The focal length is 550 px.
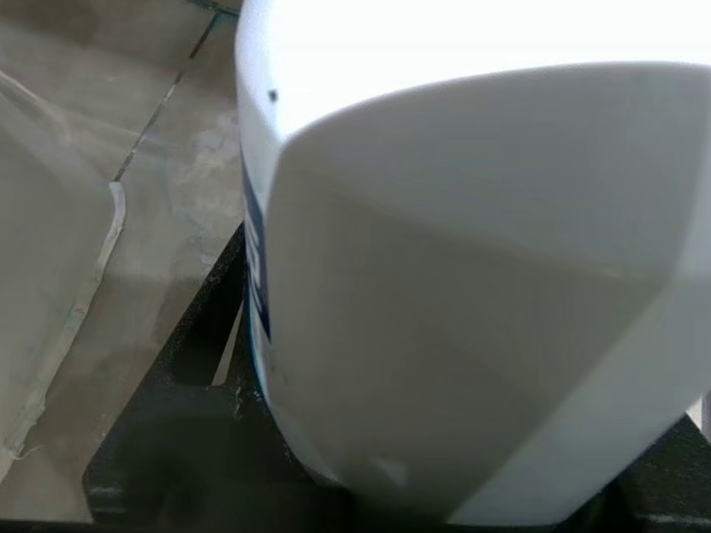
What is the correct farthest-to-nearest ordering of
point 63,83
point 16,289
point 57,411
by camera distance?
point 63,83 → point 57,411 → point 16,289

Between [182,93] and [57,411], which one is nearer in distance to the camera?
[57,411]

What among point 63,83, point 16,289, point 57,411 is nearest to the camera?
point 16,289

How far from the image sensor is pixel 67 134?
29.3 centimetres

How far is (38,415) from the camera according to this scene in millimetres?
249

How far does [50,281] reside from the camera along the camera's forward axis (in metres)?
0.235

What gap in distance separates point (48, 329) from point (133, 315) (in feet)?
0.134

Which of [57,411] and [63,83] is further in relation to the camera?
[63,83]

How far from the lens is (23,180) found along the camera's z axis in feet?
0.678

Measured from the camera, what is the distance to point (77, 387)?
0.854 feet

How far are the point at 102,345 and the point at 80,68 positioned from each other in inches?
6.42

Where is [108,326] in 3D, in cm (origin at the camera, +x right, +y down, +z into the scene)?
(-12.2, 2.9, 27.0)

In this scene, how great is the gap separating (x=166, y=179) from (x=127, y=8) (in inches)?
4.91

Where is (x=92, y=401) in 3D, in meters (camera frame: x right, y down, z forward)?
(-0.125, 0.064, 0.259)

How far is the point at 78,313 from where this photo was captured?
0.856 feet

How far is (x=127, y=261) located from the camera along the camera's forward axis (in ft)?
0.912

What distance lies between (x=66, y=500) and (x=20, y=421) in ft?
0.133

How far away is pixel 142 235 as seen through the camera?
0.928 ft

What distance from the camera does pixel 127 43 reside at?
32.3 cm

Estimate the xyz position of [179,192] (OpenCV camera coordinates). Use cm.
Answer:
(-9.5, -4.0, 29.3)

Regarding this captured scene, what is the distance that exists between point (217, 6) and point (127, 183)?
0.445ft
